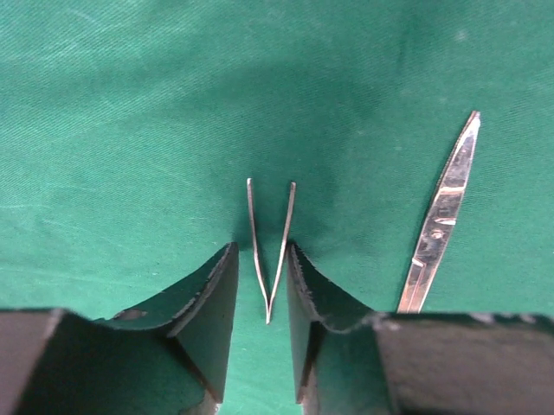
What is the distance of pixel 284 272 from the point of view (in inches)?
6.26

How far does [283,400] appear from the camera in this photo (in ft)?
0.894

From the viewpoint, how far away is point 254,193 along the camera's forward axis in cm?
12.9

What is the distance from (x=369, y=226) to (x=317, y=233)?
21 millimetres

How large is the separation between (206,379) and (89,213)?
0.105 metres

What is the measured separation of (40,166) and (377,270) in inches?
5.83

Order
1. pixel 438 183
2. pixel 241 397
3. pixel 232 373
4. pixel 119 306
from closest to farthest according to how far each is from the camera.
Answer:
pixel 438 183 → pixel 119 306 → pixel 232 373 → pixel 241 397

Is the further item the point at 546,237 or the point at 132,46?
the point at 546,237

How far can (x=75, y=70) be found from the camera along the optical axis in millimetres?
107

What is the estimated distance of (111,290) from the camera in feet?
0.648

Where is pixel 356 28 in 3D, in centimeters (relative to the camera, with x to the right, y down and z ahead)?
(2.1, -4.7, 8.6)

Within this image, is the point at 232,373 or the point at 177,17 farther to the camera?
the point at 232,373

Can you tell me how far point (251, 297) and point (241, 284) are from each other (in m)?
0.012

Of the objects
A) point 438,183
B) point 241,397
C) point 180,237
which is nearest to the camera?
point 438,183

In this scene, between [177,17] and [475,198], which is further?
[475,198]

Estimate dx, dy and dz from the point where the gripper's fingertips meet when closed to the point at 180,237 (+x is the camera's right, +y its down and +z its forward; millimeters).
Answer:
(-38, -5, 5)

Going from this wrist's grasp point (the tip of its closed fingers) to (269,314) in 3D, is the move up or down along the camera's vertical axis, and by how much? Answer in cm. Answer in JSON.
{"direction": "down", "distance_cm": 3.8}

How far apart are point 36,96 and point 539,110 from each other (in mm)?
157

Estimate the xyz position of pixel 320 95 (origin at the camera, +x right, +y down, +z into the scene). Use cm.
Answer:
(1.3, -3.4, 9.9)

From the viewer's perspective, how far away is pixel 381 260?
14.3cm

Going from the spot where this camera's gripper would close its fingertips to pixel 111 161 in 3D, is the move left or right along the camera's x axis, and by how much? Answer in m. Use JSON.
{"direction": "left", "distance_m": 0.058}

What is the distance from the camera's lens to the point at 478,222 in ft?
0.399

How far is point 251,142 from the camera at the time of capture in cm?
11.4

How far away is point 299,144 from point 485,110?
54 millimetres

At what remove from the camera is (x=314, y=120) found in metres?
0.105

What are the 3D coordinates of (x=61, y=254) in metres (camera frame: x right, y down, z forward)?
(-0.115, 0.023, 0.181)

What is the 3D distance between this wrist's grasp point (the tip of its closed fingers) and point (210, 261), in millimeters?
35
